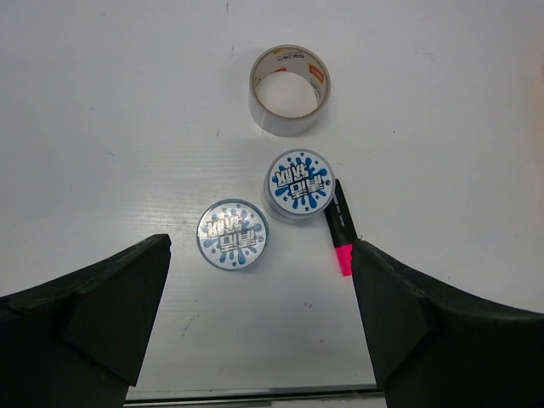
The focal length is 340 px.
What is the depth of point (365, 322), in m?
0.124
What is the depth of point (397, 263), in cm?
10.8
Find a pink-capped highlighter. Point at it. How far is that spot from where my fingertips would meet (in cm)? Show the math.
Where the fingertips would meet: at (258, 244), depth ≈ 14.9 cm
Pink-capped highlighter: at (337, 212), depth ≈ 36.0 cm
Forward = object depth - fingertip depth = 36.0 - 14.9 = 21.1 cm
Right of the fingertips ≈ 7.6 cm
Down from the fingertips ≈ -1.0 cm
Straight-line distance = √(forward² + right² + down²) = √(21.1² + 7.6² + (-1.0)²) = 22.4 cm
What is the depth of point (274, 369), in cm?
34.5
